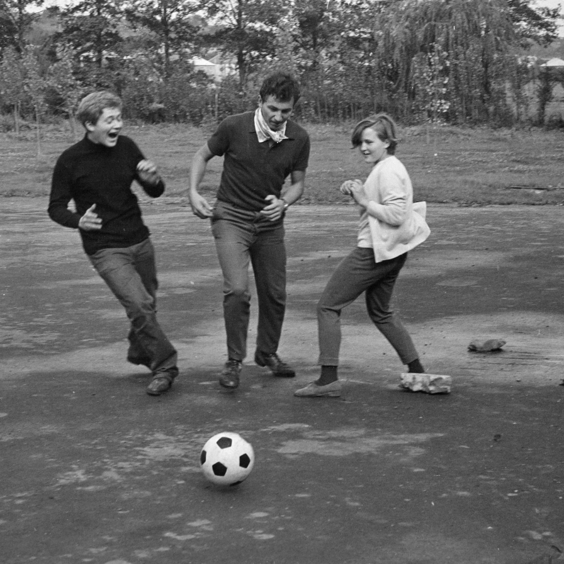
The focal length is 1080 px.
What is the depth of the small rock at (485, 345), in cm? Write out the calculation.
Edges: (467, 348), (505, 343)
Real size ~ 27.7 cm
Size in the image = sqrt((505 - 467)**2 + (348 - 343)**2) = 38 px
Depth = focal length * real size / size in the image = 1080 * 27.7 / 38 = 787.3 cm
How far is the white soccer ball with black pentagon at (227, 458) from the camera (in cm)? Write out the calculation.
Edges: (200, 457), (254, 457)
Real size ~ 24.9 cm
Size in the image = 254 - 200 = 54 px
Depth = focal length * real size / size in the image = 1080 * 24.9 / 54 = 498.0 cm
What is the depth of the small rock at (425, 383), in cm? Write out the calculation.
Edges: (400, 380), (451, 385)
Real size ~ 31.0 cm
Size in the image = sqrt((451 - 400)**2 + (385 - 380)**2) = 51 px
Depth = focal length * real size / size in the image = 1080 * 31.0 / 51 = 656.5 cm
